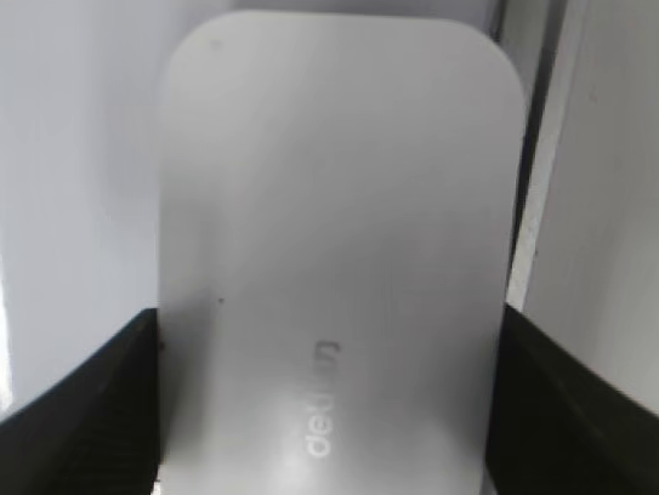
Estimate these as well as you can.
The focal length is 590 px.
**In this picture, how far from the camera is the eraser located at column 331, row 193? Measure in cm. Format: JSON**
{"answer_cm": 10.3}

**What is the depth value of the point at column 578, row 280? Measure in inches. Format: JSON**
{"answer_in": 6.7}

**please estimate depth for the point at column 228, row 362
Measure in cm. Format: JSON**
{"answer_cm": 10.9}

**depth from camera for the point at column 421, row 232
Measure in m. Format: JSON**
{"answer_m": 0.104}

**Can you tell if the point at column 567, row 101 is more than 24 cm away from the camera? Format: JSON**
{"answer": false}

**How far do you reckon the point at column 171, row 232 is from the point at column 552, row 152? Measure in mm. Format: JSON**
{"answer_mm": 103}

